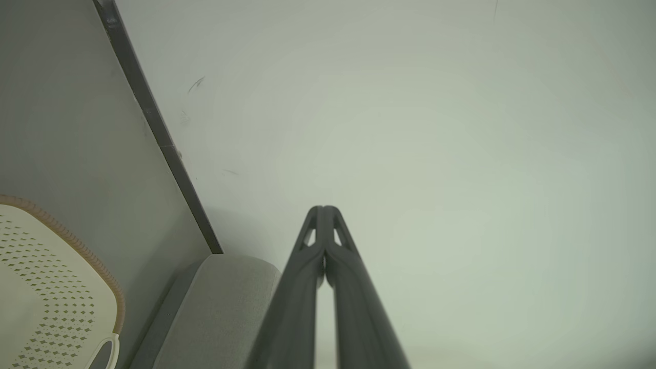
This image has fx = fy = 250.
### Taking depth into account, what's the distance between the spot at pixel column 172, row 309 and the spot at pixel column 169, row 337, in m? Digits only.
0.075

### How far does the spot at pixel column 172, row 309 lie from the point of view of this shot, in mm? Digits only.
642

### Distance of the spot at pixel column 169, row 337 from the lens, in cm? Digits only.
58.9

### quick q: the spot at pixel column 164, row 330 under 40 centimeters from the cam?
No.

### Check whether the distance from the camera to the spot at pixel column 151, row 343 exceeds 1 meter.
No.

